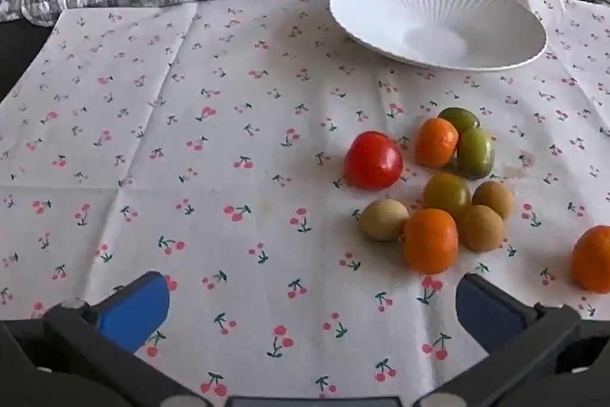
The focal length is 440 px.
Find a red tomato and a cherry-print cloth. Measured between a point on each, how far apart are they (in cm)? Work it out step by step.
Red tomato: pixel (372, 161), depth ≈ 27.4 cm
Cherry-print cloth: pixel (181, 142), depth ≈ 32.6 cm
Offset across the image ≈ 13.8 cm
Depth offset = 32.6 - 27.4 = 5.2 cm
Distance = √(offset across the image² + depth offset²) = √(13.8² + 5.2²) = 14.7 cm
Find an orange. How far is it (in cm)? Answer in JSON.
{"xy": [603, 254], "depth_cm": 21.0}
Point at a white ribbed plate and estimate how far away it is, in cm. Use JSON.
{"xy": [431, 19], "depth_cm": 43.9}
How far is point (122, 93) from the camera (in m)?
0.371
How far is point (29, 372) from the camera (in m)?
0.060
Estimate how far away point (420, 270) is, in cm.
23.3
